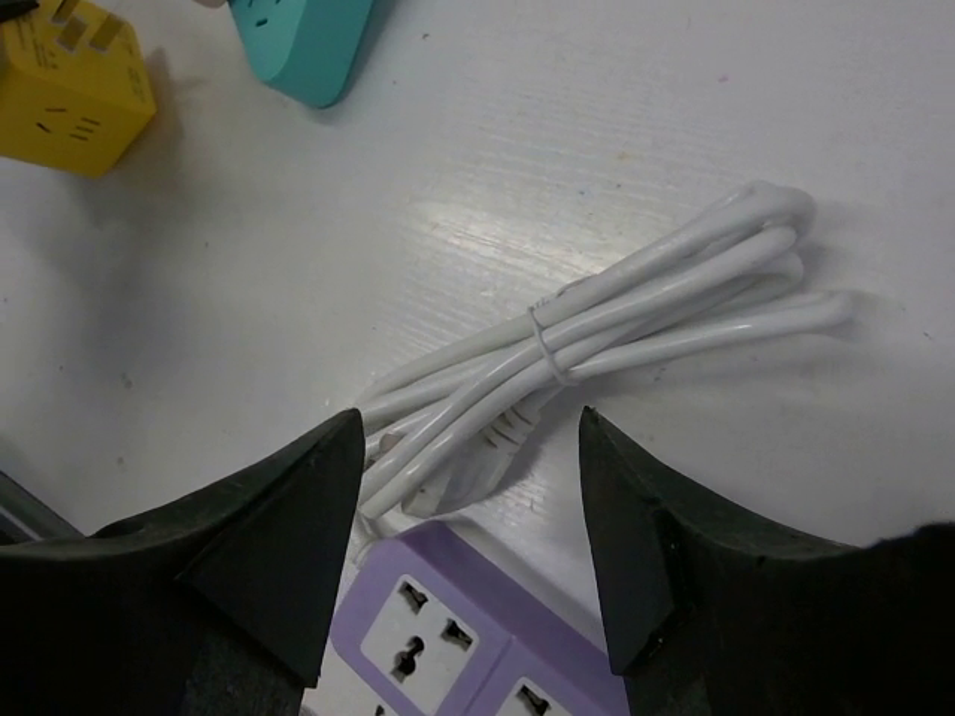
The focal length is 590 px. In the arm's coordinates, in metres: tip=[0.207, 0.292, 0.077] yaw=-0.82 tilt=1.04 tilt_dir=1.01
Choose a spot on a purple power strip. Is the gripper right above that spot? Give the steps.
Purple power strip: at (448, 634)
Going straight down, the gripper lands at: (539, 425)
Offset right in the image ≈ -0.027 m
Offset up in the image ≈ -0.067 m
Image right, in the arm's axes = (cos(yaw), sin(yaw)) = (cos(-0.82), sin(-0.82)) = (0.682, -0.731)
Image up, in the arm's axes = (-sin(yaw), cos(yaw)) = (0.731, 0.682)
Move = offset right × image right + offset up × image up = -0.027 × (0.682, -0.731) + (-0.067) × (0.731, 0.682) = (-0.067, -0.026) m
New position = tip + move = (0.207, 0.292) + (-0.067, -0.026) = (0.140, 0.266) m
Distance to move = √((-0.067)² + (-0.026)²) = 0.072 m
Lined up (within 0.02 m)? 0.072 ≥ 0.02, so no
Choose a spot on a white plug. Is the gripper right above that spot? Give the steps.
White plug: at (481, 452)
Going straight down, the gripper lands at: (539, 425)
Offset right in the image ≈ -0.017 m
Offset up in the image ≈ -0.008 m
Image right, in the arm's axes = (cos(yaw), sin(yaw)) = (cos(-0.82), sin(-0.82)) = (0.682, -0.731)
Image up, in the arm's axes = (-sin(yaw), cos(yaw)) = (0.731, 0.682)
Move = offset right × image right + offset up × image up = -0.017 × (0.682, -0.731) + (-0.008) × (0.731, 0.682) = (-0.017, 0.007) m
New position = tip + move = (0.207, 0.292) + (-0.017, 0.007) = (0.190, 0.299) m
Distance to move = √((-0.017)² + 0.007²) = 0.018 m
Lined up (within 0.02 m)? 0.018 < 0.02, so yes
